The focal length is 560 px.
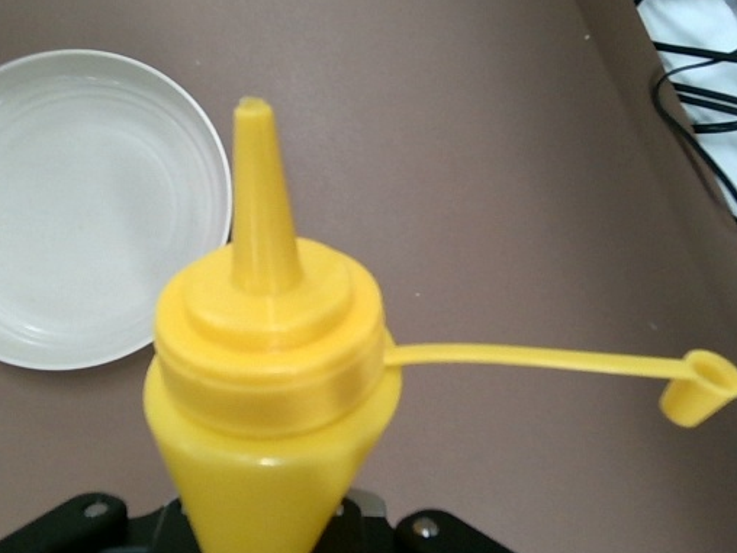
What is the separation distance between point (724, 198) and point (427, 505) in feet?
0.946

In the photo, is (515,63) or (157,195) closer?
(157,195)

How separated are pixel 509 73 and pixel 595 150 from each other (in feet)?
0.259

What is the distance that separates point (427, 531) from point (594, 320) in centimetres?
30.1

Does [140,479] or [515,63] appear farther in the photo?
[515,63]

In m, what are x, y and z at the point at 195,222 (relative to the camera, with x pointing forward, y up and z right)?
(0.348, 0.034, -0.110)

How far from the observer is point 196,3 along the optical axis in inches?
14.75

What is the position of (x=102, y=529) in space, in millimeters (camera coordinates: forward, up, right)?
(104, -48, -51)

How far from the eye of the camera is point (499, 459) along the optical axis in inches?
14.20

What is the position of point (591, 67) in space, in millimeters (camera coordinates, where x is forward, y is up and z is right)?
(398, 147, 156)

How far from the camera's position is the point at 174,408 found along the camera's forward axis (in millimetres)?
83

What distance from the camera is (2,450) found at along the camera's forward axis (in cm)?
33.2

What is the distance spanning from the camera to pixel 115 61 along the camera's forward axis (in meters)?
0.342

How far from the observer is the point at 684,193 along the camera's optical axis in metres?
0.393

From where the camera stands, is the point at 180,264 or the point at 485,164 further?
the point at 485,164

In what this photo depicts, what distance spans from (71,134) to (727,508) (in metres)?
0.484

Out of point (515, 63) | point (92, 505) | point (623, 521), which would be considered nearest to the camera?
point (92, 505)

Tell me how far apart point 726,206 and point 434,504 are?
0.281m

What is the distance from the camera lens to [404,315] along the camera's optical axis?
14.38 inches

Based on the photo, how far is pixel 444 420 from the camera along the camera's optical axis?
36.0 centimetres

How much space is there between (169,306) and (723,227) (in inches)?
16.24

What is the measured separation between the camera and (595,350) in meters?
0.375

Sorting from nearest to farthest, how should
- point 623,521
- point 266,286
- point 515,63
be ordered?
point 266,286 < point 623,521 < point 515,63
